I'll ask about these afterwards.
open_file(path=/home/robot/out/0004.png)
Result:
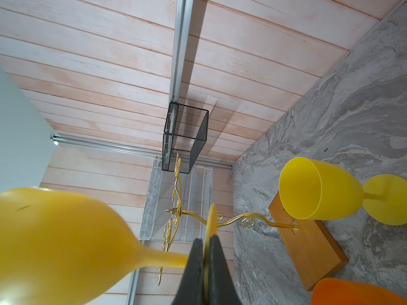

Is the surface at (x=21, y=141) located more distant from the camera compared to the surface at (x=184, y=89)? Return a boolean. true
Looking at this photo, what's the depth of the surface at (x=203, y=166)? 38.1 inches
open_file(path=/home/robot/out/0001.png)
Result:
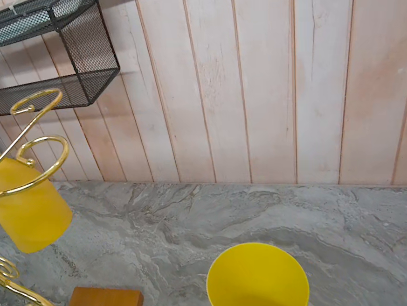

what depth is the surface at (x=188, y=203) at 24.4 inches
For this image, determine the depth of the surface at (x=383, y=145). 22.1 inches
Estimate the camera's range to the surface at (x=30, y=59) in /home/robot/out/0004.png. 20.1 inches
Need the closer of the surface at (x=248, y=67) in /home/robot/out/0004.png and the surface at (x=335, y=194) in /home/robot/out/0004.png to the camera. the surface at (x=335, y=194) in /home/robot/out/0004.png
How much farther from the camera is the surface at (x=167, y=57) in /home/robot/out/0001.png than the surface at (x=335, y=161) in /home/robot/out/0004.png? 7.0 inches
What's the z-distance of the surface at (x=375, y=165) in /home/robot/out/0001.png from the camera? 23.0 inches
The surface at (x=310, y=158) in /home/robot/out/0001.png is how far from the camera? 23.8 inches
